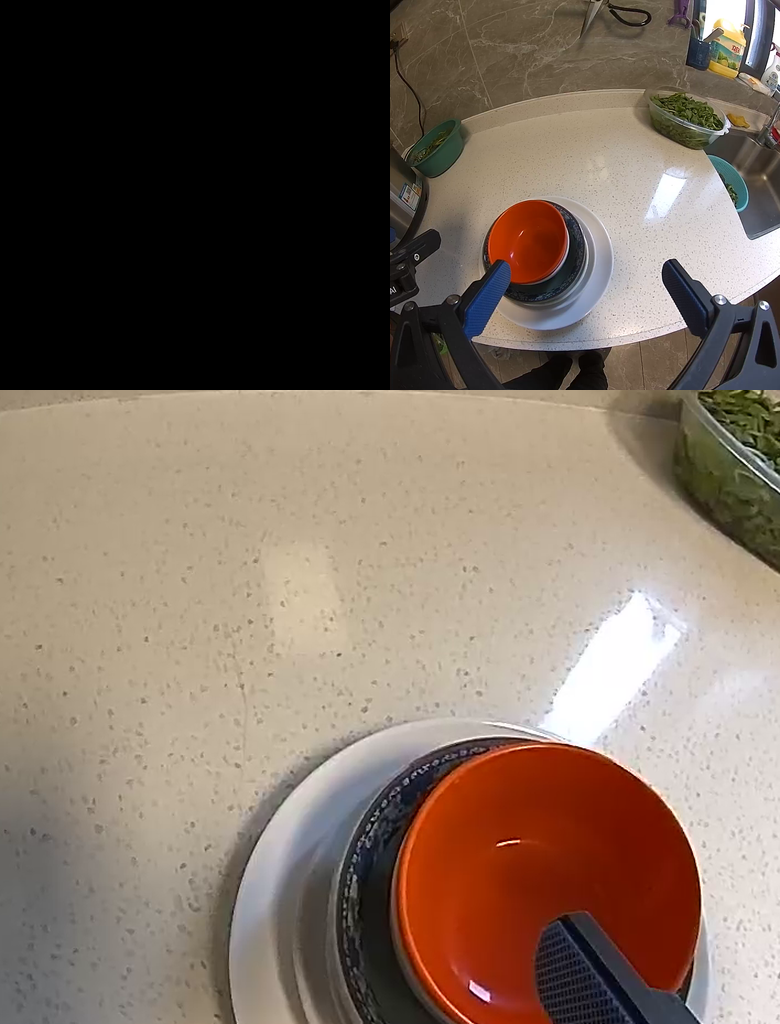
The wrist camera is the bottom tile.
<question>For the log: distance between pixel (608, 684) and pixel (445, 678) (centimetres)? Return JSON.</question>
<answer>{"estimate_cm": 8.7}</answer>
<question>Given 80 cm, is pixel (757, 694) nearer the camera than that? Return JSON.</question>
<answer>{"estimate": true}</answer>
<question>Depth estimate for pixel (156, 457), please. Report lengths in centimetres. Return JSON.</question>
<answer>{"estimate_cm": 34.0}</answer>
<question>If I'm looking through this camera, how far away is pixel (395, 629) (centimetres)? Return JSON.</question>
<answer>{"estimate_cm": 31.1}</answer>
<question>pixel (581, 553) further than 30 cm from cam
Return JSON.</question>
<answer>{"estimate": true}</answer>
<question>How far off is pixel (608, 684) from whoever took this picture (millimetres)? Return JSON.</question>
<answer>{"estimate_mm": 324}</answer>
